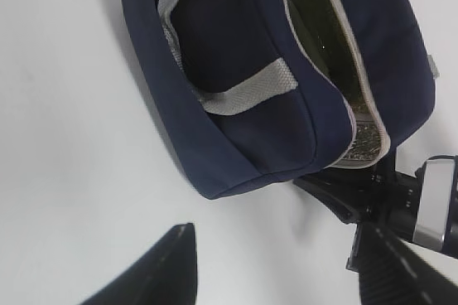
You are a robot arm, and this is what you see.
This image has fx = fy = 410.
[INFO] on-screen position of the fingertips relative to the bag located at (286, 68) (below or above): Below
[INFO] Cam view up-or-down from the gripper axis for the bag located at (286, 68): Up
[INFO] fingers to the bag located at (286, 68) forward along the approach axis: 14.6 cm
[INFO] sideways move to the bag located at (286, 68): Right 0.9 cm
